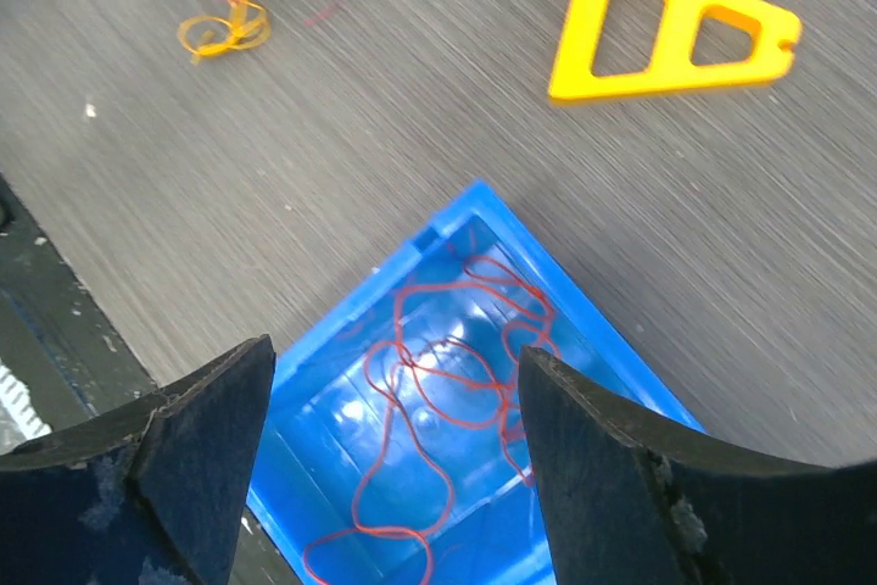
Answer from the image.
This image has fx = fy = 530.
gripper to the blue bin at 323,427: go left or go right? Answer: left
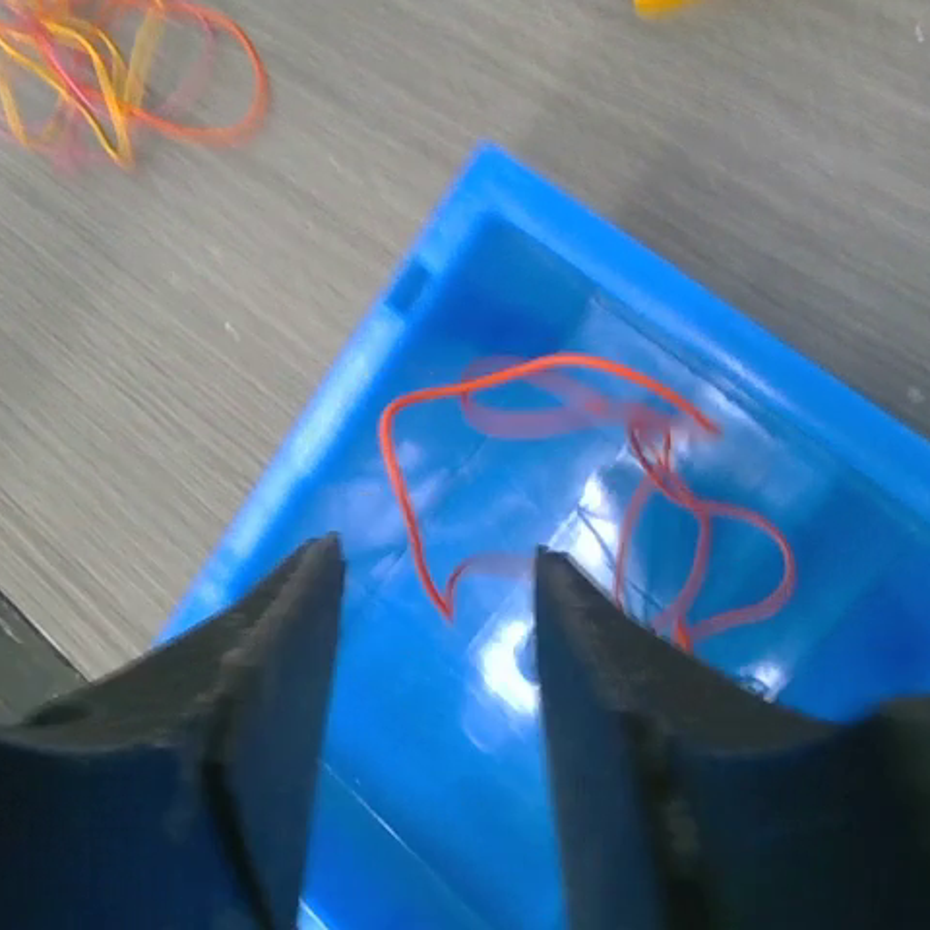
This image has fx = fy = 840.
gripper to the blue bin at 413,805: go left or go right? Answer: left
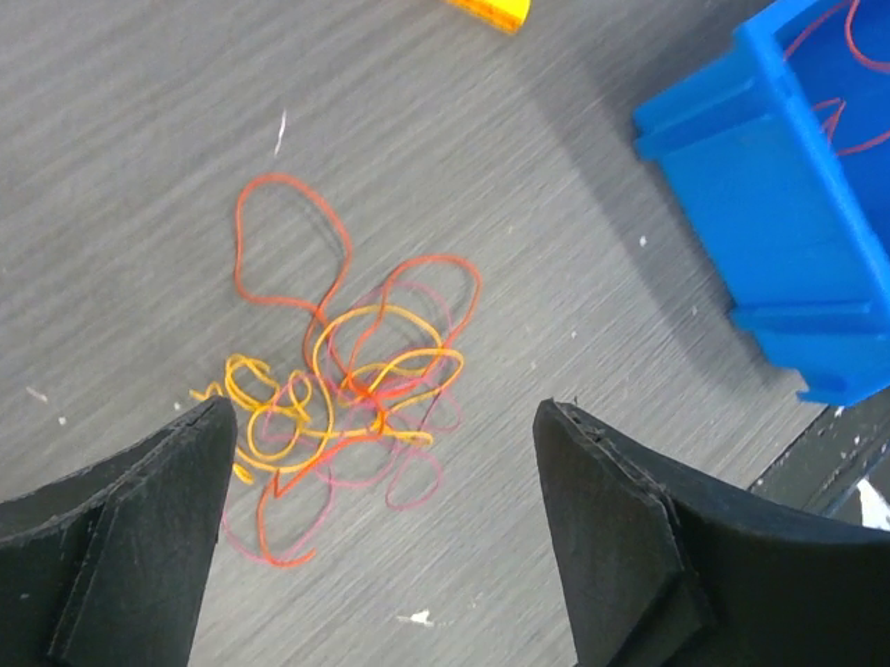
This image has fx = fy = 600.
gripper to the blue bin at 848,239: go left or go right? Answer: right
